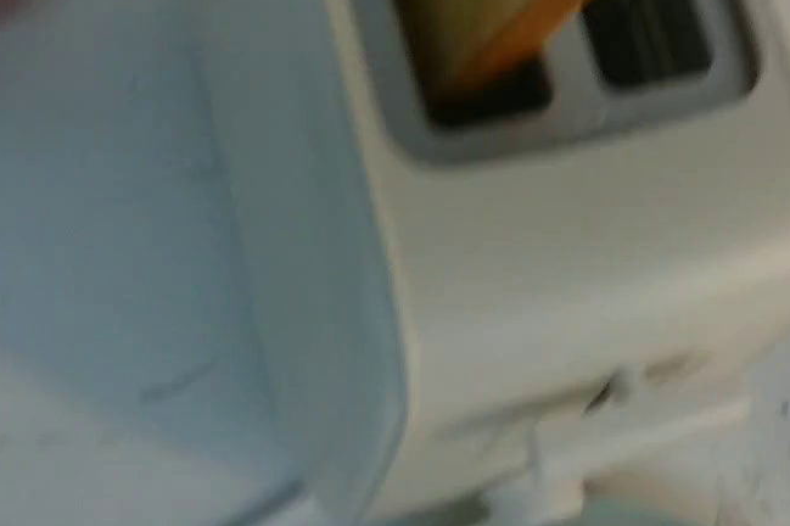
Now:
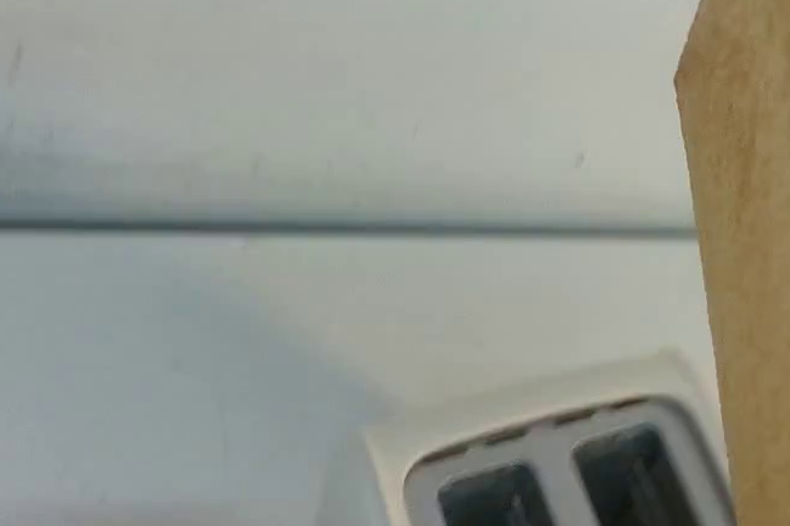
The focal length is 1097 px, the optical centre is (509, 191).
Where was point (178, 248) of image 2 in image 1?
out of view
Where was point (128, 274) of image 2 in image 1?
out of view
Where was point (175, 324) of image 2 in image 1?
out of view
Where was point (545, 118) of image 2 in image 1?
out of view
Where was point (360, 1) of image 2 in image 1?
out of view
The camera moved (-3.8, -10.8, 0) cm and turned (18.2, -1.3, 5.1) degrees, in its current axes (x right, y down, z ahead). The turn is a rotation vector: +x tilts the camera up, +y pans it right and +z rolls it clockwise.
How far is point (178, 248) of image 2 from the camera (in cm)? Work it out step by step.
In image 1: out of view, so can't triangulate
Depth ~ 52.8 cm
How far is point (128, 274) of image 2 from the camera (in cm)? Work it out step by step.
In image 1: out of view, so can't triangulate
Depth ~ 51.4 cm
